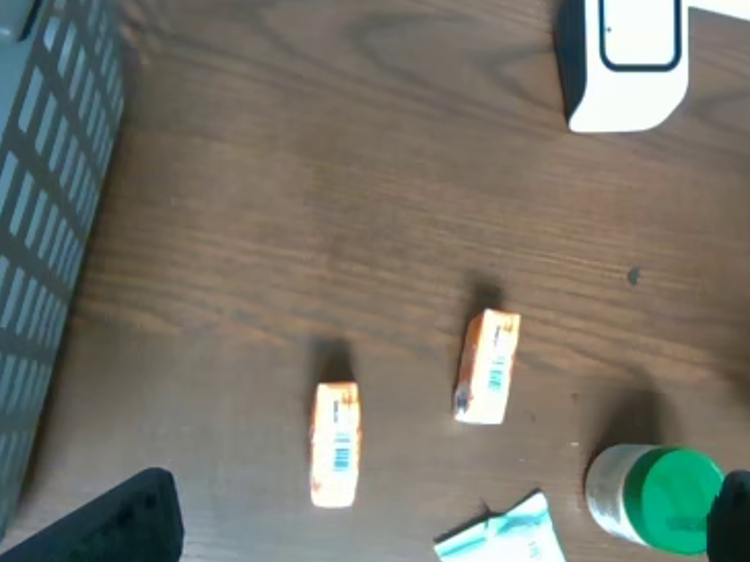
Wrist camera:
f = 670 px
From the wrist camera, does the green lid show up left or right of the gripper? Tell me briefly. Right, no doubt.
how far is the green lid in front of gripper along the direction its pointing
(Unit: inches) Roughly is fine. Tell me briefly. About 10 inches along the axis.
